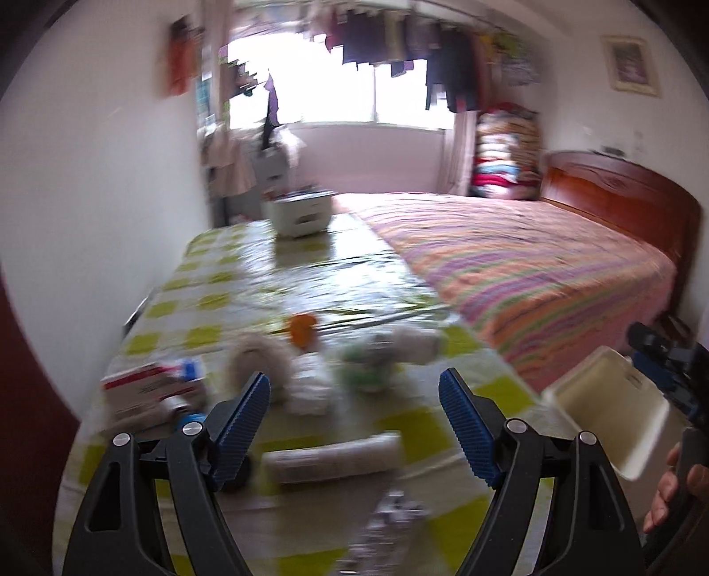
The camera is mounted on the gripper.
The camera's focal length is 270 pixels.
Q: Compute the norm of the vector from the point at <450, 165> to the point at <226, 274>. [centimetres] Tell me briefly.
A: The real-world distance between the point at <450, 165> and the point at <226, 274> is approximately 286.0 cm.
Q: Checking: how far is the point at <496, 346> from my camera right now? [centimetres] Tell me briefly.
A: The z-distance from the camera to the point at <496, 346> is 38.2 cm.
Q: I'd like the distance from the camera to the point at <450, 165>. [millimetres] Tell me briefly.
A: In this image, the depth of the point at <450, 165> is roughly 2617 mm.
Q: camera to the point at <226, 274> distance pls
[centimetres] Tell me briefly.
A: The distance from the camera to the point at <226, 274> is 55.3 cm.
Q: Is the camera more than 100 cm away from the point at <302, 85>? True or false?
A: true
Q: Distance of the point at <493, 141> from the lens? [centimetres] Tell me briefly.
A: The distance from the camera to the point at <493, 141> is 215.6 cm.
